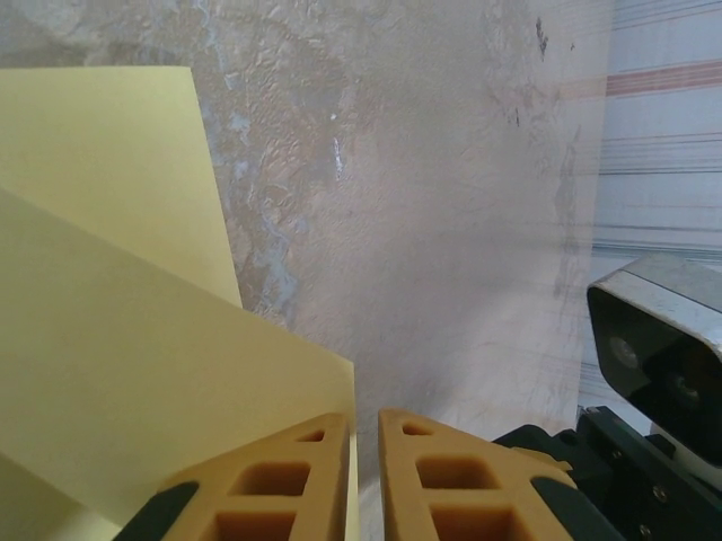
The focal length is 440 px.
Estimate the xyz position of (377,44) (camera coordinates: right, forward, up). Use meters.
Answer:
(0.007, 0.144, 0.073)

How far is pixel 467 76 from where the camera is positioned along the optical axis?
204 mm

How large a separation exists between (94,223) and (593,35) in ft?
1.748

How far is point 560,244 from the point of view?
0.418m

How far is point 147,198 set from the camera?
85mm

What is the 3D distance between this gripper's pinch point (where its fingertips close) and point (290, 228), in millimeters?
56

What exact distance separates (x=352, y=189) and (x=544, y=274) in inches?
11.19

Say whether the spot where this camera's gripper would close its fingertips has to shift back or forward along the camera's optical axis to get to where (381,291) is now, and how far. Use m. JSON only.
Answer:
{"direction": "forward", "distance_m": 0.069}

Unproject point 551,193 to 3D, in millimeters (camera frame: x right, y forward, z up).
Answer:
(163, 366, 62)

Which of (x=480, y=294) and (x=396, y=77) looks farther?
(x=480, y=294)

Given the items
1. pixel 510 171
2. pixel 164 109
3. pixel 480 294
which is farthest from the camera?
pixel 510 171

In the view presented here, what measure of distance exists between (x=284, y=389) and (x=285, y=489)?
0.057 ft

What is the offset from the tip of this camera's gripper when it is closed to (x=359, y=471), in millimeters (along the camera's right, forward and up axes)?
(0, 69, -42)

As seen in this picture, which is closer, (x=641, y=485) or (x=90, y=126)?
(x=90, y=126)

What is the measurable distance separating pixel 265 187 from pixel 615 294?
0.319 ft

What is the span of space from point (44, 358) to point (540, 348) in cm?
39.9

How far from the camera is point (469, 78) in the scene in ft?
0.679

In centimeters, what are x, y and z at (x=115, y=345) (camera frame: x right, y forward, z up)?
(-3.7, 6.6, -1.2)

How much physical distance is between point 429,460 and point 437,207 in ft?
0.450

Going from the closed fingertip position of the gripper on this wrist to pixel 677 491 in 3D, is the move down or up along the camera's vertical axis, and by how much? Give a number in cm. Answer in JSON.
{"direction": "down", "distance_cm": 3.0}

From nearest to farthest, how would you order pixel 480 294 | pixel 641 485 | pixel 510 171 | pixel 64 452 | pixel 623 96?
pixel 64 452, pixel 641 485, pixel 480 294, pixel 510 171, pixel 623 96

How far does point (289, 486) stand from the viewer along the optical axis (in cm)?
7.2

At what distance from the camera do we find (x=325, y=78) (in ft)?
0.411

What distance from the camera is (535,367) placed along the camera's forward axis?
0.385 meters

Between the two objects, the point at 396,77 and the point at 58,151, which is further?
the point at 396,77

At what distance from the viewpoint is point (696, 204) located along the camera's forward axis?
554mm

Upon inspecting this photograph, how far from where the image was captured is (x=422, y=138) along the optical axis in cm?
17.6
